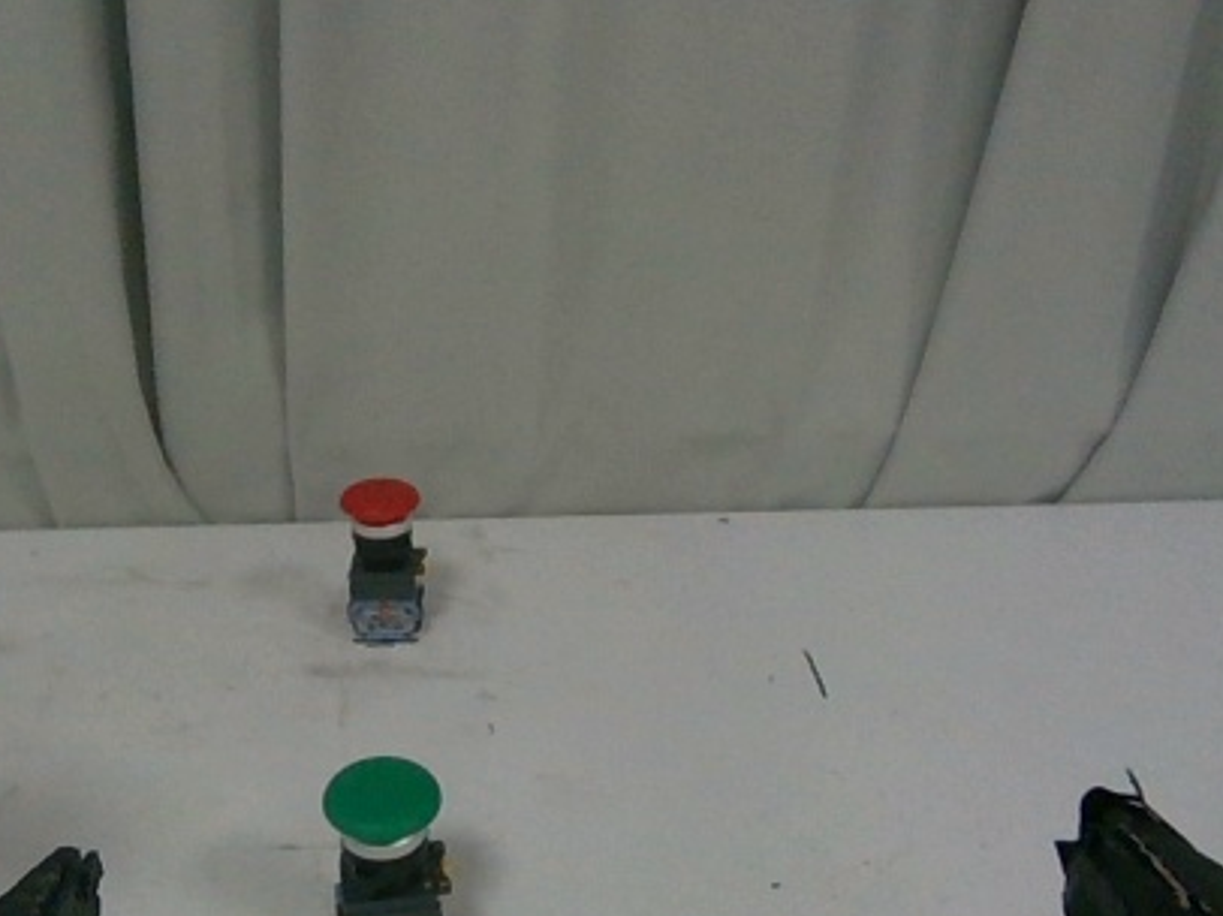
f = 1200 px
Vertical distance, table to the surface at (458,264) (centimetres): 16
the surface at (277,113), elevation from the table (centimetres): 23
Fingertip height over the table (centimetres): 26
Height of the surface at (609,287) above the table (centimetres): 15
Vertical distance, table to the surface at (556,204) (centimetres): 19
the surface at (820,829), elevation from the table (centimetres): 0
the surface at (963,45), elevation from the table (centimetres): 26
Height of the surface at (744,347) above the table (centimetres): 11
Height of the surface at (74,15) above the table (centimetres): 28
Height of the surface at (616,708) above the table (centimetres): 0
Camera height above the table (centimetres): 33
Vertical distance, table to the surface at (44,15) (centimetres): 28
